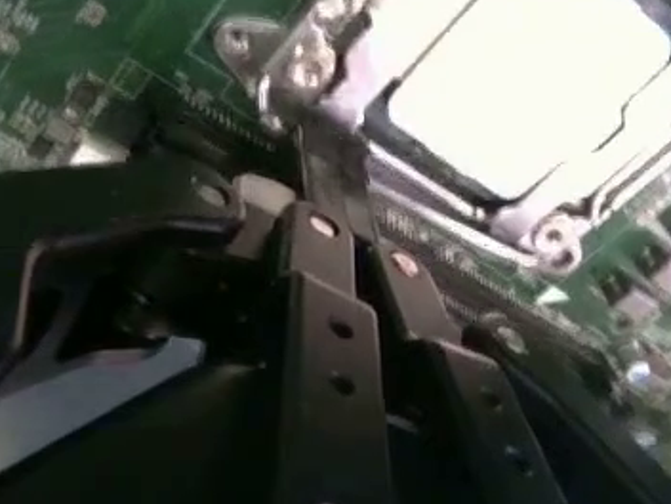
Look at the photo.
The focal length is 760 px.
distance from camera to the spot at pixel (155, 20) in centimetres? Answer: Depth: 13.9 cm.
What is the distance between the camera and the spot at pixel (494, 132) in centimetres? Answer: That's 15.5 cm.
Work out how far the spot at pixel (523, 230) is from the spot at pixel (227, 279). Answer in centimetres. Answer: roughly 8.6 cm
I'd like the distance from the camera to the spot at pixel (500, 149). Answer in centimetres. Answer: The camera is 15.8 cm from the spot at pixel (500, 149).
